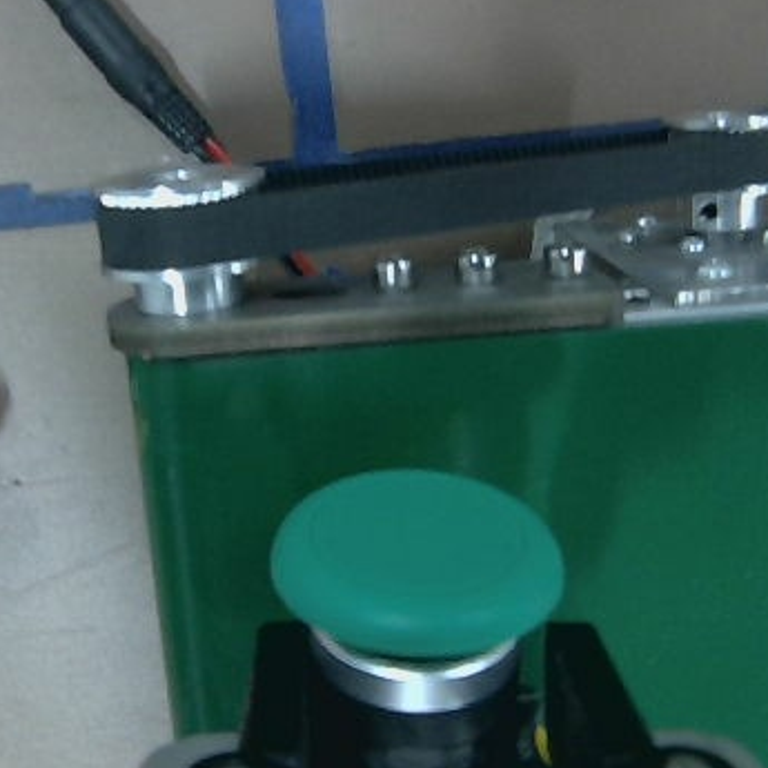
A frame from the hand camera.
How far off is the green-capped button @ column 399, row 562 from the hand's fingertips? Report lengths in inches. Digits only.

1.4

